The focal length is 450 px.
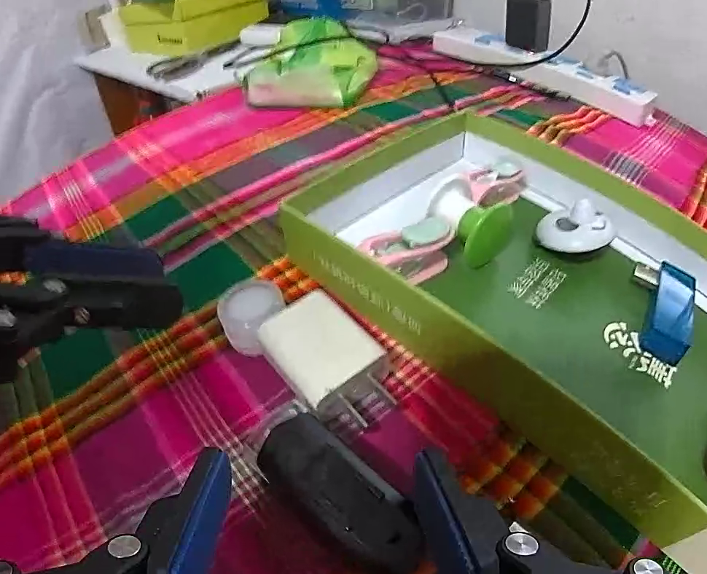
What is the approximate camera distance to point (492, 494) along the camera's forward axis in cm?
13.2

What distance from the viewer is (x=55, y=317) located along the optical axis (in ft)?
0.355

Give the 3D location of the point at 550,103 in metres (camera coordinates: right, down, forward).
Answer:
(0.184, -0.175, 0.366)

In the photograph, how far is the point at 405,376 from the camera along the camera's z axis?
167 mm

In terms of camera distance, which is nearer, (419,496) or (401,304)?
(419,496)

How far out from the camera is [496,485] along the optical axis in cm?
13.4

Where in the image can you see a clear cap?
[249,314]

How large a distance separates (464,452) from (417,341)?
0.147ft

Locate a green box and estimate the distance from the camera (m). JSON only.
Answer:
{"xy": [467, 324], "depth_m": 0.138}

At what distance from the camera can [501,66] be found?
0.423 m

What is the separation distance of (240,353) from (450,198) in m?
0.115

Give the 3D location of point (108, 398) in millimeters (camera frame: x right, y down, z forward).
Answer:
(-102, 44, 164)

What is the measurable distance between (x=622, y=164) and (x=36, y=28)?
1.115 metres

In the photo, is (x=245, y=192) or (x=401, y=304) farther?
(x=245, y=192)

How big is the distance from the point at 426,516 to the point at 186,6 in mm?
635

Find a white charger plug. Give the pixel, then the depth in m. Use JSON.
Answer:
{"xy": [321, 357], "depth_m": 0.151}

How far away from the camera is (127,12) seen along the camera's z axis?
0.595 meters

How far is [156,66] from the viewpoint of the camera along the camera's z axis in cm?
49.5

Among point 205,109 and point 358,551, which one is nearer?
point 358,551

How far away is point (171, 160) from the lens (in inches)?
12.09
